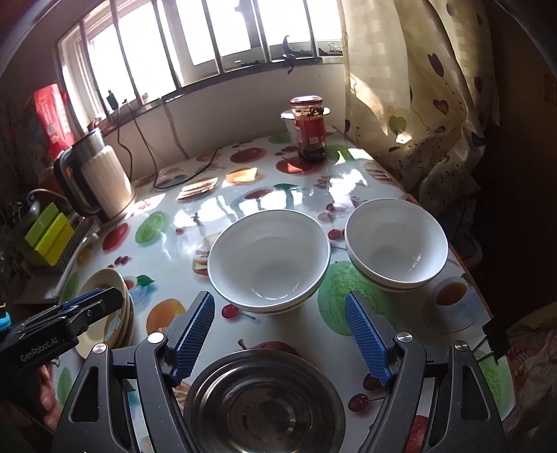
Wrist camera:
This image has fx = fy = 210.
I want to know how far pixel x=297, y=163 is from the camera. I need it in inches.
About 17.2 in
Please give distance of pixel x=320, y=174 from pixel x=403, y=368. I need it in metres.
About 0.377 m
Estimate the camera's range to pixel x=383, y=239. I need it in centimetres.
About 22.4 cm
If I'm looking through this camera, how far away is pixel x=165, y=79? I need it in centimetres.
About 45.5 cm
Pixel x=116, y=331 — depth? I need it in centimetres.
About 19.0 cm
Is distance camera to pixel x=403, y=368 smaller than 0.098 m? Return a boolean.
True
